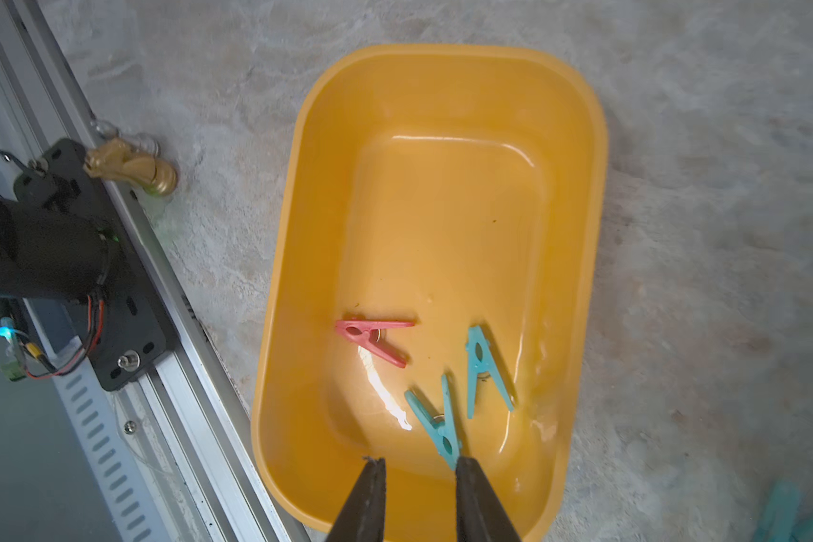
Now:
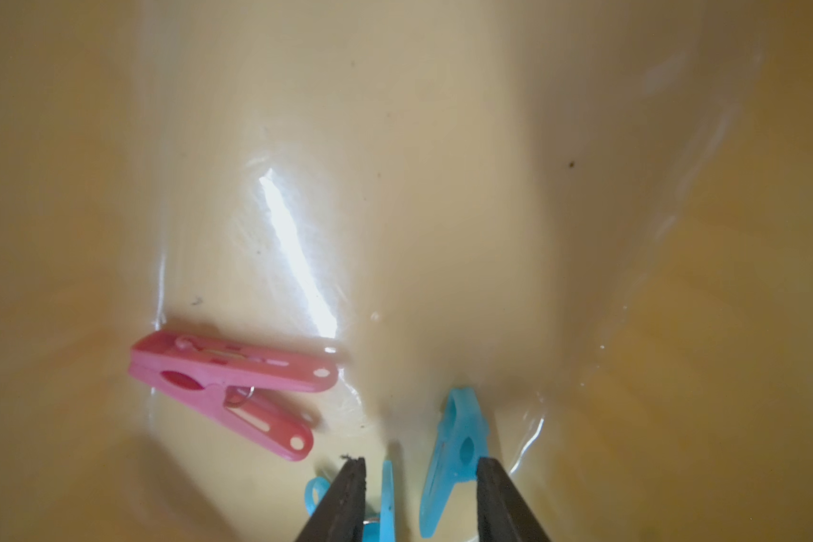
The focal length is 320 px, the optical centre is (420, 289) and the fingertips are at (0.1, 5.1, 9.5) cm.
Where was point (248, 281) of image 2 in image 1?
[376, 292]
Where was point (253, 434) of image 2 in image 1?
[382, 355]
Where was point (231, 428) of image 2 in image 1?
[372, 353]
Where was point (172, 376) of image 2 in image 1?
[350, 329]
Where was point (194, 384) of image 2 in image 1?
[358, 332]
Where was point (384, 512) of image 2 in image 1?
[446, 407]
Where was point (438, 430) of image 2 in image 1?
[466, 348]
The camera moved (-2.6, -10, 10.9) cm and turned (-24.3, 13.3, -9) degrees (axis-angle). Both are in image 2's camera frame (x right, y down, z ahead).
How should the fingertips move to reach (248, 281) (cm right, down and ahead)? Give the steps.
Match in image 1: (376, 292)
Lens distortion: small
Corrected for the turn = (376, 292) rotated by (24.3, -13.3, 9) degrees = (299, 128)
Shift in y = 128 − 281 = -153 px
Pixels from centre = 128 − 289 = -161 px
Depth = (focal length × move down − pixels from centre × move ahead) / shift = (320 × (-10) − (-161) × 10.9) / (-153) = (-3200 − (-1754.9)) / (-153) = -1445.1 / (-153) = 9.4 cm
Right of the camera = (x − centre x) × depth / focal length = (248 − 420) × 9.4 / 320 = -5.1 cm
Down from the camera = (y − centre y) × depth / focal length = (281 − 289) × 9.4 / 320 = -0.2 cm
From the fingertips = (right, down, depth) − fingertips = (-5.1, -0.2, 9.4) − (0.1, 5.1, 9.5) = (-5.2, -5.3, -0.1) cm
Would the fingertips close on that exact spot? no
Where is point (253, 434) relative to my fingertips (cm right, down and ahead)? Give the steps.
Match in image 1: (382, 355)
Lens distortion: small
Corrected for the turn = (382, 355) rotated by (24.3, -13.3, 9) degrees = (302, 203)
Shift in y = 203 − 434 = -231 px
Pixels from centre = 203 − 289 = -86 px
Depth = (focal length × move down − pixels from centre × move ahead) / shift = (320 × (-10) − (-86) × 10.9) / (-231) = (-3200 − (-937.4)) / (-231) = -2262.6 / (-231) = 9.8 cm
Right of the camera ≈ -5.1 cm
Down from the camera ≈ 4.1 cm
From the fingertips = (right, down, depth) − fingertips = (-5.1, 4.1, 9.8) − (0.1, 5.1, 9.5) = (-5.2, -1.0, 0.3) cm
Would the fingertips close on that exact spot? no
